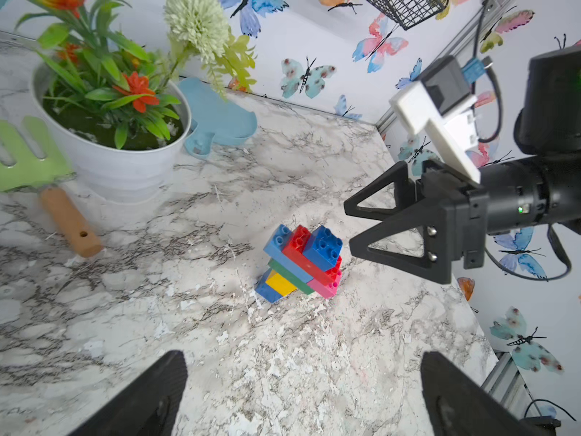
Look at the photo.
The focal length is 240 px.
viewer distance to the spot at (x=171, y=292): 306 mm
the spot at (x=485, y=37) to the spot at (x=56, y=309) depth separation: 369 mm
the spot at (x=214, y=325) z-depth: 311 mm
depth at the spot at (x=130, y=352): 262 mm
